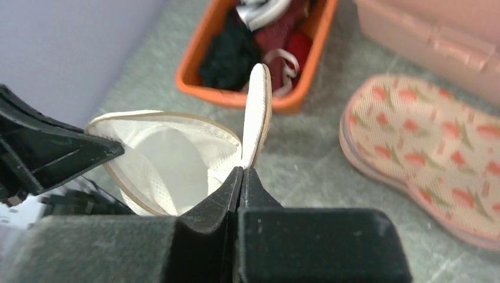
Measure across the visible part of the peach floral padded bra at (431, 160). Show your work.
True size: about 16.9 cm
Opposite edges: (412, 198), (462, 102)
Size in the image = sqrt((462 - 412)^2 + (198 - 102)^2) = 108 px
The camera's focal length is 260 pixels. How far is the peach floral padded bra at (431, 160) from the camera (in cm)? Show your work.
Distance from the camera = focal length * true size / size in the image = 260 * 16.9 / 108 = 40.7 cm
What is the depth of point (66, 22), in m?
0.644
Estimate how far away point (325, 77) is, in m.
0.532
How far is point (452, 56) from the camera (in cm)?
36.4
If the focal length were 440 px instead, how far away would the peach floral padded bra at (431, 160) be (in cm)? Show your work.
Distance from the camera = focal length * true size / size in the image = 440 * 16.9 / 108 = 68.9 cm
